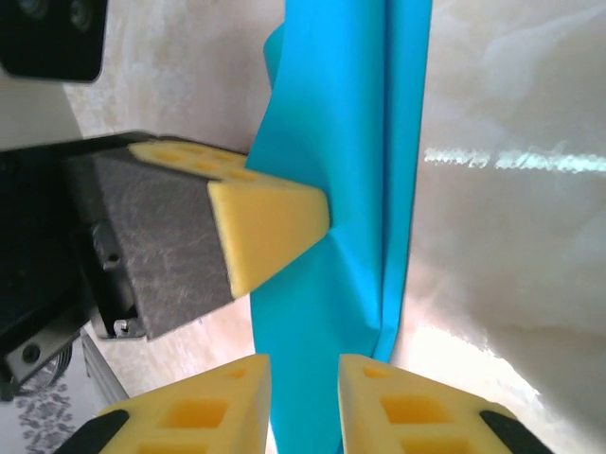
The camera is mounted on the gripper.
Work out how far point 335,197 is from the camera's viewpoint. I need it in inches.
about 4.7 inches
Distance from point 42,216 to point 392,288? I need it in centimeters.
about 9.9 centimeters
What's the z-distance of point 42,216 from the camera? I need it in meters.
about 0.095 meters
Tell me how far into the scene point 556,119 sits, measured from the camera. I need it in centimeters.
about 7.7 centimeters
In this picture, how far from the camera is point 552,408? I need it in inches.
about 3.4 inches
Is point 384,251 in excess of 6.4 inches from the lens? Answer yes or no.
no
